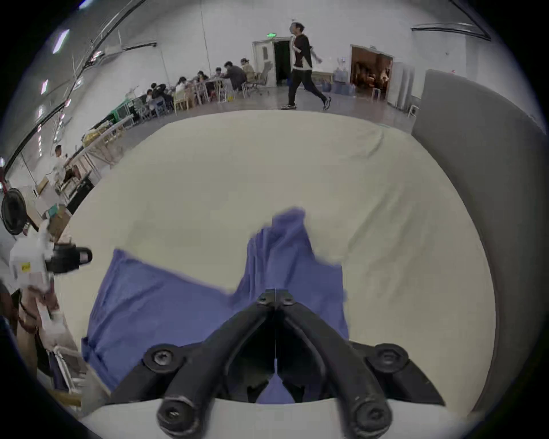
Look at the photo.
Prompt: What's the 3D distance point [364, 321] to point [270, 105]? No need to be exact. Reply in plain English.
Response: Close to 153in.

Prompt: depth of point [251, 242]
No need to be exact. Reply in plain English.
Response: Looks like 12in.

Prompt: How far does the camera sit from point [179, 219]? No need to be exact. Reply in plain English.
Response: Roughly 14in.

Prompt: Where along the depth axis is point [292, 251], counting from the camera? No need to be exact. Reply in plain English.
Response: Close to 11in.

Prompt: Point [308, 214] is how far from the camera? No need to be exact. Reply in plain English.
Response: The depth is 14in.

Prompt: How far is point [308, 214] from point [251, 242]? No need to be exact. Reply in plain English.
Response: Roughly 5in.

